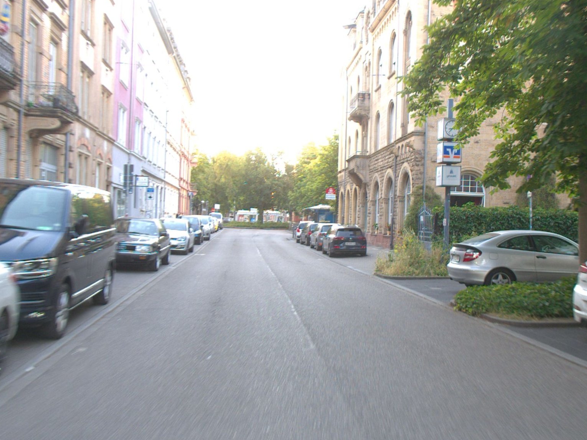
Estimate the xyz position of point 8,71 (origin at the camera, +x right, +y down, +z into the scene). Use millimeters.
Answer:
(-7146, -3537, 15612)

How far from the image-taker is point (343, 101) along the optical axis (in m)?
50.7

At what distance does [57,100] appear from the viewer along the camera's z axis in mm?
20152

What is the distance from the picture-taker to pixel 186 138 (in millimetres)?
76379

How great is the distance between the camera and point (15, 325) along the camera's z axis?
6.17 m

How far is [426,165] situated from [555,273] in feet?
50.8

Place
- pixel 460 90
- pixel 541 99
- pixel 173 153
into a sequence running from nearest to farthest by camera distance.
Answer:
pixel 541 99
pixel 460 90
pixel 173 153

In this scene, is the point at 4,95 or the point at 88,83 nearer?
the point at 4,95

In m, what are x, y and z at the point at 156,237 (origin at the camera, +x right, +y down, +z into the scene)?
(-3.92, 0.49, 17.77)

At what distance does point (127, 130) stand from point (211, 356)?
32.5 metres

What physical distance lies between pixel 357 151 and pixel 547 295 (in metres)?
34.2

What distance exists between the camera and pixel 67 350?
725 centimetres

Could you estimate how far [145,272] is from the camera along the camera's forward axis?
1698 cm

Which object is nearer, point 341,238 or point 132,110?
point 341,238

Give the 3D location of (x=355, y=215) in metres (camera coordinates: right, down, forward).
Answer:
(4.50, -0.31, 44.49)

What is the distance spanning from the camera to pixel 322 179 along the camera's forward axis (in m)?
68.3

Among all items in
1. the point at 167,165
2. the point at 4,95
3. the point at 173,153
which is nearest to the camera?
the point at 4,95

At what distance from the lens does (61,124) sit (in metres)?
21.3

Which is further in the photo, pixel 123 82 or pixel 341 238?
pixel 123 82

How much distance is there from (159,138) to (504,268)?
4198cm

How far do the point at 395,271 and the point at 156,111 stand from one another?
35.9 metres

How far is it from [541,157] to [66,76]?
63.5 ft

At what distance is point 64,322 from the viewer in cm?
784
